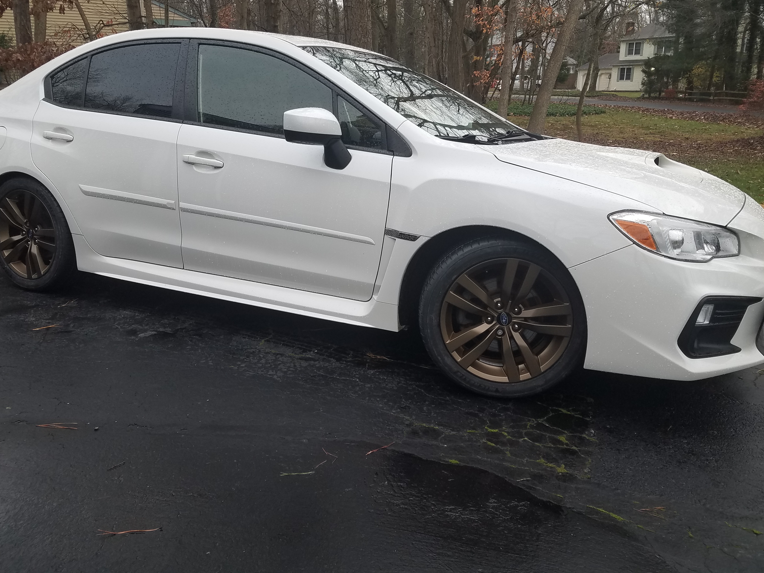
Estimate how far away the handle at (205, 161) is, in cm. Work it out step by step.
Opposite edges: (182, 157), (223, 165)
Actual size ≈ 19.0 cm
Size in the image = √((223 - 182)² + (165 - 157)²) = 42 px
Focal length ≈ 650 px
Depth = focal length × actual size / size in the image = 650 × 19.0 / 42 = 294.0 cm
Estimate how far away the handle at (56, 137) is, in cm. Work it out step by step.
Opposite edges: (42, 134), (73, 139)
Actual size ≈ 16.1 cm
Size in the image = √((73 - 42)² + (139 - 134)²) = 31 px
Depth = focal length × actual size / size in the image = 650 × 16.1 / 31 = 337.6 cm
